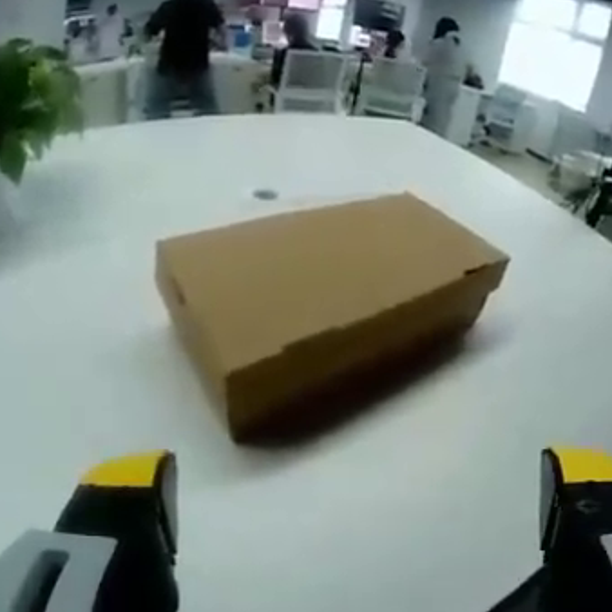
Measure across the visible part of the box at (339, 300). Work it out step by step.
Actual size ≈ 18.3 cm
Edge pixels: (319, 209), (361, 400)
Size in the image = √((361 - 319)² + (400 - 209)²) = 196 px
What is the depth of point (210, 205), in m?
0.542
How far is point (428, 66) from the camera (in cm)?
336.5
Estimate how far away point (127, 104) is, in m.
2.498
